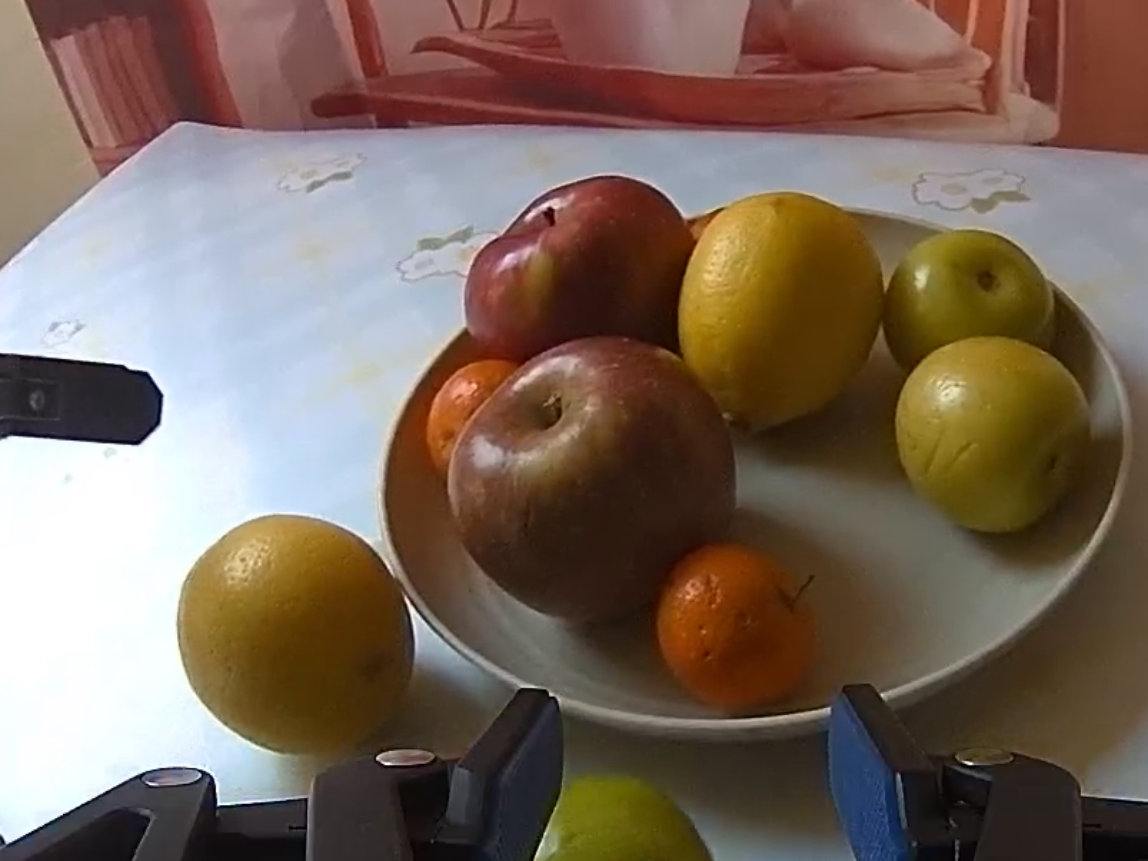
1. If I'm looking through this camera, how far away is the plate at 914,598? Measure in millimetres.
254 millimetres
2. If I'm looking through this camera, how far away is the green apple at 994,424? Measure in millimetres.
240 millimetres
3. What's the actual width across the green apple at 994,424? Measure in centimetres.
4.7 centimetres
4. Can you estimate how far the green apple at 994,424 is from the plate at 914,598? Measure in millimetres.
47 millimetres
